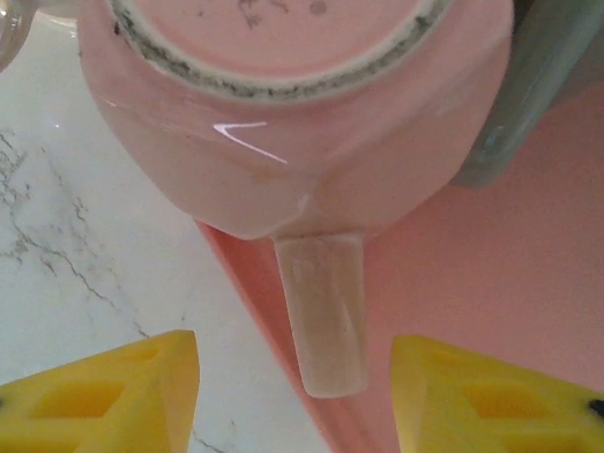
What's the forward offset of the pink tray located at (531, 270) from the fingertips along the tool axis? Answer in a sentence.
In the pointing direction, the distance still to close between the jaws and the pink tray is 59 mm.
Is the robot's tool lined up with the pink tray, allowing 43 mm of error? Reply YES or NO.
NO.
my fingertips and the mug located at (296, 59), less than 150 mm apart? Reply YES or NO.
YES.
